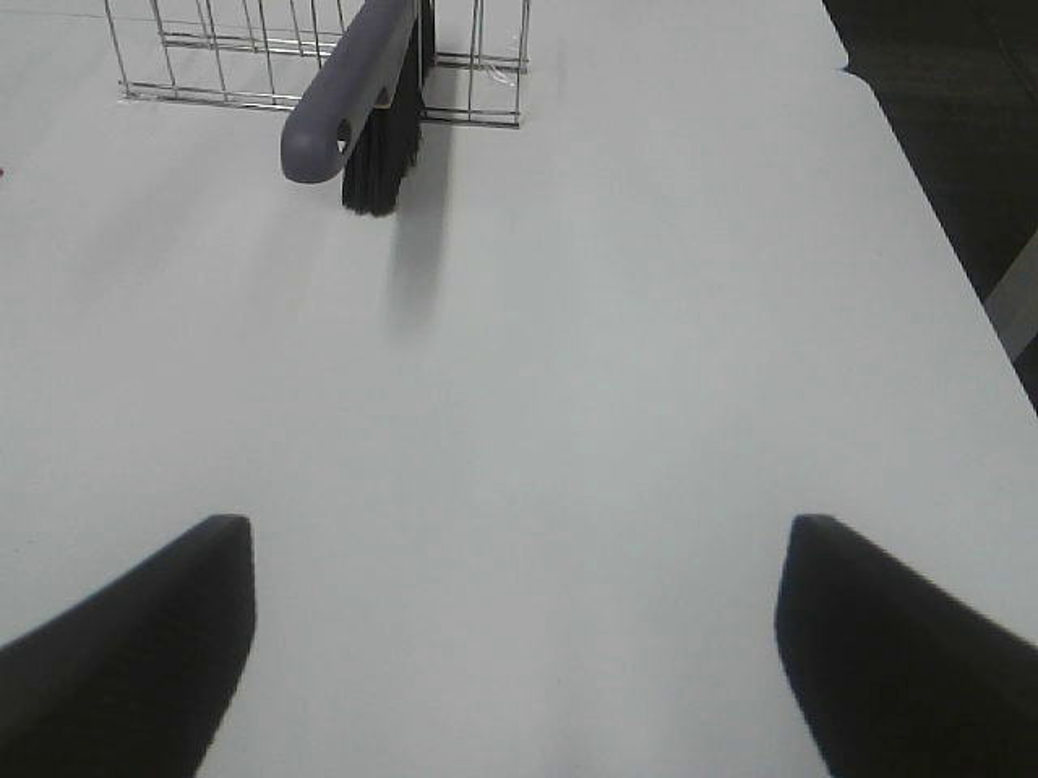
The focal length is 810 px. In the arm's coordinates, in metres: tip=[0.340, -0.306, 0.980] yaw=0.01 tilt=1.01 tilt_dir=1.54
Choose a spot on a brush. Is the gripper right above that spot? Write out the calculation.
Brush: at (360, 98)
Spot straight below the gripper: below the image
Error right in the image ~ -0.065 m
Error up in the image ~ 0.302 m
Image right, in the arm's axes = (cos(yaw), sin(yaw)) = (cos(0.01), sin(0.01)) = (1.000, 0.010)
Image up, in the arm's axes = (-sin(yaw), cos(yaw)) = (-0.010, 1.000)
Move = error right * image right + error up * image up = -0.065 * (1.000, 0.010) + 0.302 * (-0.010, 1.000) = (-0.068, 0.301) m
Goal = tip + move = (0.340, -0.306) + (-0.068, 0.301) = (0.272, -0.005) m
Distance to move = sqrt((-0.068)**2 + 0.301**2) = 0.309 m
Lined up (within 0.02 m)? 0.309 >= 0.02, so no
